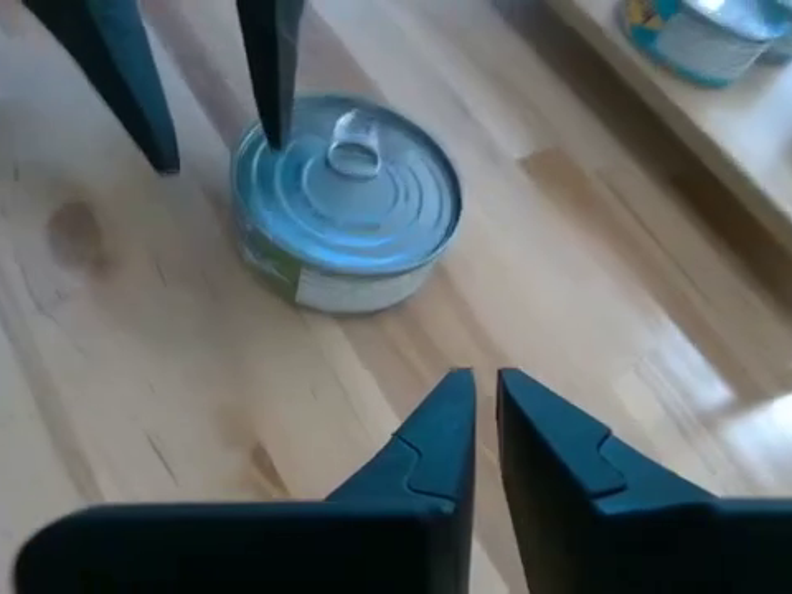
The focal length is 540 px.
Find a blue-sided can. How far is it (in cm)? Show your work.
Location: (707, 38)
Edges: (634, 43), (769, 43)
Apparent size = 769 - 634 = 135 px
Physical size: about 6.8 cm
Depth = focal length * physical size / apparent size = 540 * 6.8 / 135 = 27.2 cm
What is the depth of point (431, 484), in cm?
6.2
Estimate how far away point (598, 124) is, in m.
0.324
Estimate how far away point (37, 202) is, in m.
0.188
